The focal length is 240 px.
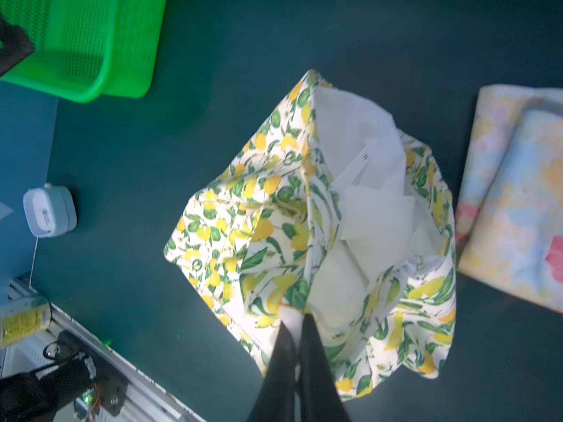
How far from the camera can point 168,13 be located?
0.40 m

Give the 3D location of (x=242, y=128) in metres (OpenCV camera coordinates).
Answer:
(-0.058, -0.117, 0.357)

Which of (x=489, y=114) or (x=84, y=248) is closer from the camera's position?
(x=489, y=114)

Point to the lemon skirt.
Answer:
[244, 219]

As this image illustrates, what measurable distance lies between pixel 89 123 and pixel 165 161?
0.727ft

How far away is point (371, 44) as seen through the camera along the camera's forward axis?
0.29m

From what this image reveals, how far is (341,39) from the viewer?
0.985ft

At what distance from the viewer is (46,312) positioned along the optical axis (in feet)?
1.80

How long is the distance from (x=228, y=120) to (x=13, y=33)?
231 millimetres

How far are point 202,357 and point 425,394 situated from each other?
321 millimetres

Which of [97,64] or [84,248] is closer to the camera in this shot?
[97,64]

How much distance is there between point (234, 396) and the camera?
376 millimetres

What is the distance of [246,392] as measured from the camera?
367mm

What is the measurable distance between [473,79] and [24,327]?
872 mm

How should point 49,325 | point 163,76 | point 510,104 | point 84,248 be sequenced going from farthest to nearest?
point 49,325 > point 84,248 > point 163,76 > point 510,104

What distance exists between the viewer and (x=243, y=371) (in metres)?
0.37

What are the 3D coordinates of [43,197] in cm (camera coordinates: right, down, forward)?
(-46.0, -2.5, 47.1)

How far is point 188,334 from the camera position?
0.41 meters
